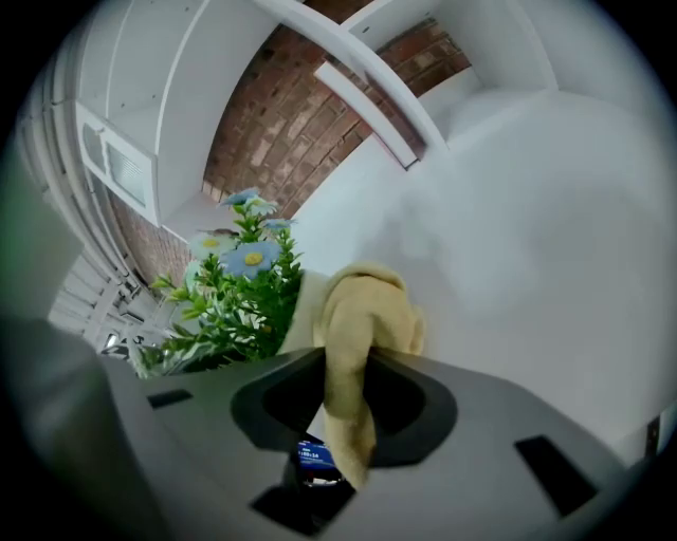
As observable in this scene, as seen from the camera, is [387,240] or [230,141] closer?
[387,240]

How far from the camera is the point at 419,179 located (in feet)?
0.785

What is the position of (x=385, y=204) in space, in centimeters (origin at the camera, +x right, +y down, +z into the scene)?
(7.7, -12.0, 27.9)

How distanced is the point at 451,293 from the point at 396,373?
0.103 m

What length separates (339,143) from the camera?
0.457 m

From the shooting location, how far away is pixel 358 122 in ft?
1.309

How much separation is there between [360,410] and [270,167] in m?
0.731

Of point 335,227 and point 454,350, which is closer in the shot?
point 454,350

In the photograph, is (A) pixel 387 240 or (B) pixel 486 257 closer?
(B) pixel 486 257

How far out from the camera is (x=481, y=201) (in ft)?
0.458

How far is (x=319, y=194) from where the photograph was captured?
0.533 m

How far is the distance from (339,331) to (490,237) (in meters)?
0.162

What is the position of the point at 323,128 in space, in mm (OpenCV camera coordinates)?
(-68, -461, 422)

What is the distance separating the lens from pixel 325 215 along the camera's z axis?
1.647ft

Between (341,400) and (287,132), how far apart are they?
2.237 feet

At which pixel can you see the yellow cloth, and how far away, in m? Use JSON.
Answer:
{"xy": [358, 316], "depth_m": 0.093}

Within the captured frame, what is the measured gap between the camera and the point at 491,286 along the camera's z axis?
0.106 m

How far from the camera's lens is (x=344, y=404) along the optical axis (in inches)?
3.51
